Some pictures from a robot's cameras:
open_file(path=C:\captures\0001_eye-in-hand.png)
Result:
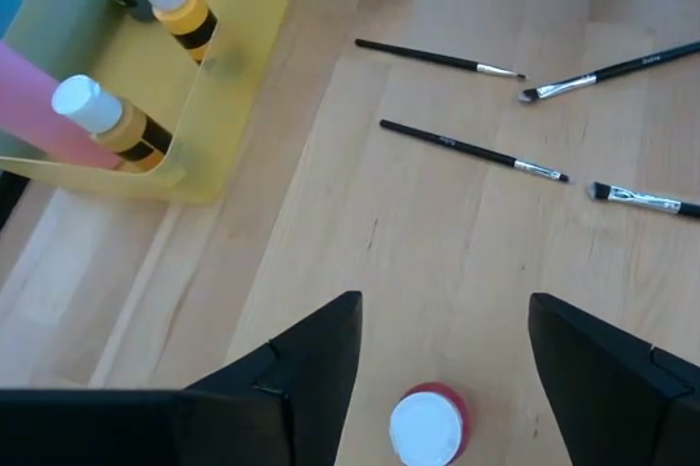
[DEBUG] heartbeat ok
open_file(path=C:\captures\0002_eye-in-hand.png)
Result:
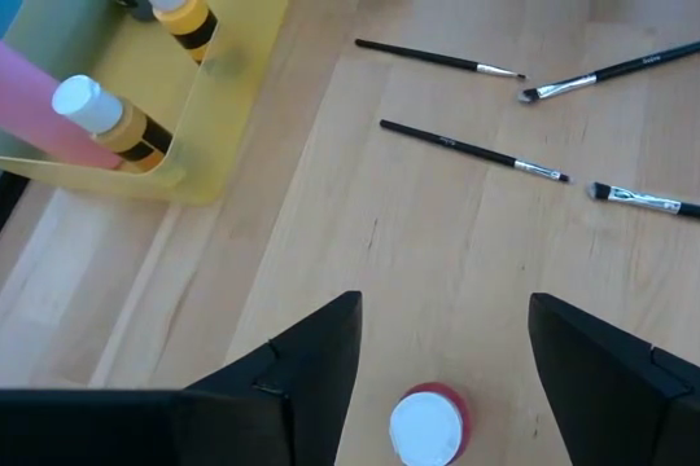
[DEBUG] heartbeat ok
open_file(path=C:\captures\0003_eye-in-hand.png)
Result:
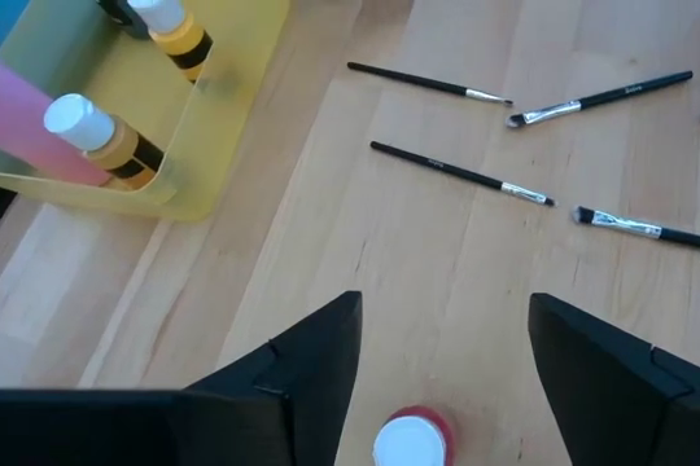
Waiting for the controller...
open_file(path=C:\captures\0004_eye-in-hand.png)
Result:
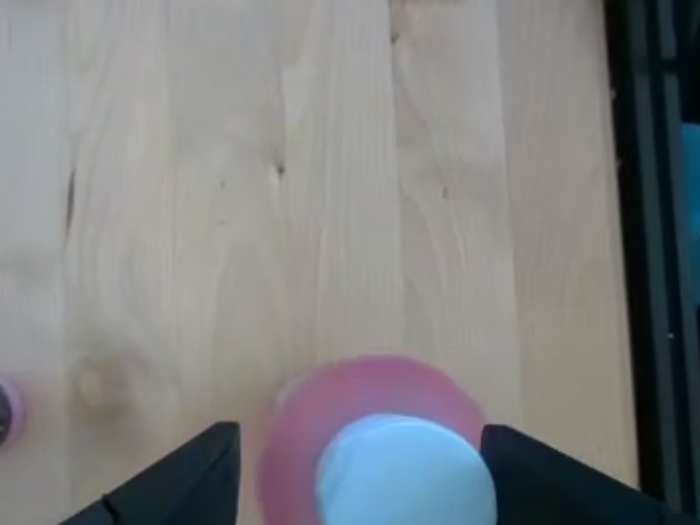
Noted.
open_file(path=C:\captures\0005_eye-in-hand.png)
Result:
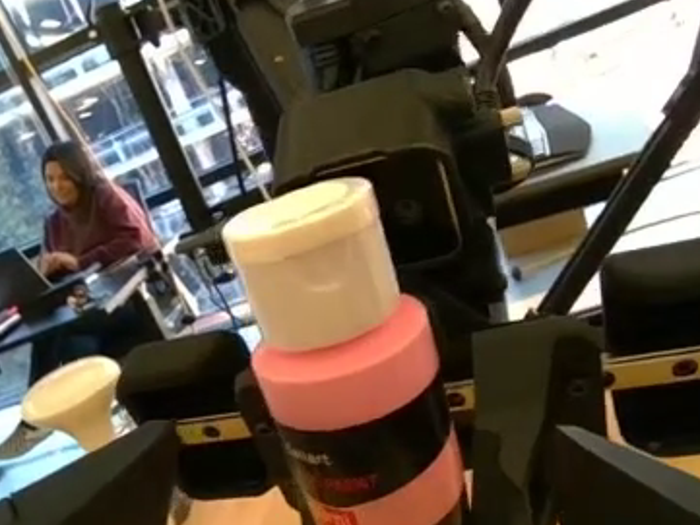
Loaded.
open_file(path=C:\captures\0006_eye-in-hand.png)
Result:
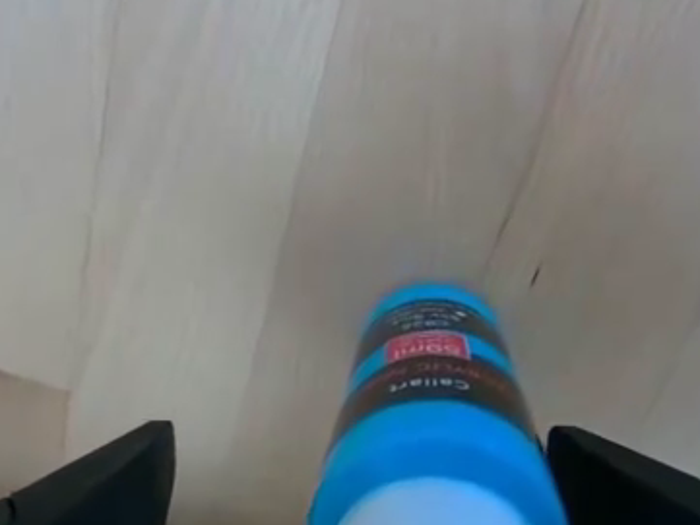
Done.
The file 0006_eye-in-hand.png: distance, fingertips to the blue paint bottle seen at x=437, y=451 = 3 centimeters.
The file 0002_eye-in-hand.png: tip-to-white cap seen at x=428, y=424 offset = Left 0 centimeters, then down 6 centimeters, then forward 2 centimeters.
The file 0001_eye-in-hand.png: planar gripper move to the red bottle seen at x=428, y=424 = Left 0 centimeters, then down 6 centimeters.
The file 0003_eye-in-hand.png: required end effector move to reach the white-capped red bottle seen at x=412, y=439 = Left 1 centimeter, then down 7 centimeters, then forward 3 centimeters.
